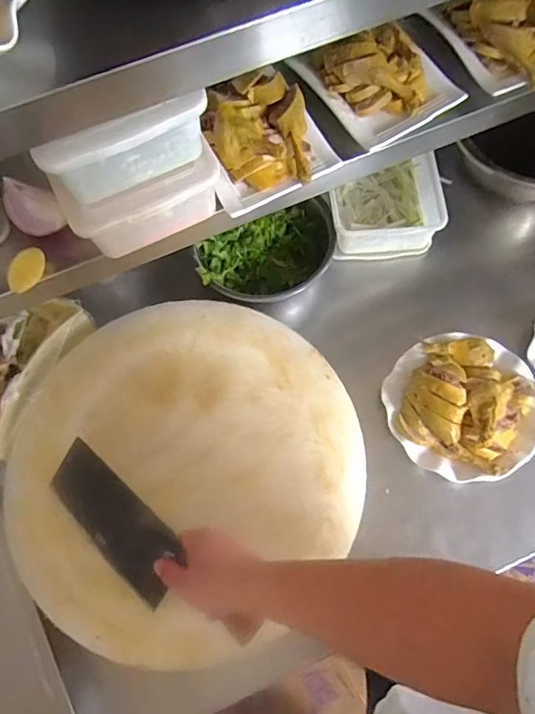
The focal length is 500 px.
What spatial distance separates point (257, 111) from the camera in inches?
23.60

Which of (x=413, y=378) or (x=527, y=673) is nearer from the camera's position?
(x=527, y=673)

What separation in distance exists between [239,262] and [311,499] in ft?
1.28

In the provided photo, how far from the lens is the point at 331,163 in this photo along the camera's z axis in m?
0.61

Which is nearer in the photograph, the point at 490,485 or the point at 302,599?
the point at 302,599

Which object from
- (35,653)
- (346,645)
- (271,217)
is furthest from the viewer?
(271,217)

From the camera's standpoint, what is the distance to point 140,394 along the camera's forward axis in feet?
2.29

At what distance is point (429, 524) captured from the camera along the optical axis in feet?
2.23

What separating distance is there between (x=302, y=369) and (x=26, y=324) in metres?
0.41

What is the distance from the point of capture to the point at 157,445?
0.68 metres

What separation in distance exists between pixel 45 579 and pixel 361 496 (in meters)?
0.40

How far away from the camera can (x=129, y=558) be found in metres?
0.59

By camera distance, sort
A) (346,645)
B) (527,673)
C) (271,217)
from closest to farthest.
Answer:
(527,673) < (346,645) < (271,217)

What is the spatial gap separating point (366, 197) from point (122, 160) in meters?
0.48

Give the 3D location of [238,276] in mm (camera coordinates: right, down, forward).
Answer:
(-47, -128, 803)

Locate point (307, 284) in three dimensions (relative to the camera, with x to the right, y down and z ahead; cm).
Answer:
(6.3, -11.4, 79.4)

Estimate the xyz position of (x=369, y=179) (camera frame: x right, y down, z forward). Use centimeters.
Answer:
(17.7, -30.5, 86.6)

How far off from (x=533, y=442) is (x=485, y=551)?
6.39 inches

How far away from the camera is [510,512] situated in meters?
0.66

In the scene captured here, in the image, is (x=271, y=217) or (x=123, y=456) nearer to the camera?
(x=123, y=456)

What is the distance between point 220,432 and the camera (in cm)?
67.5

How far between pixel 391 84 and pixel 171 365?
1.497 ft

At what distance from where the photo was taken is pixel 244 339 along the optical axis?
28.22 inches
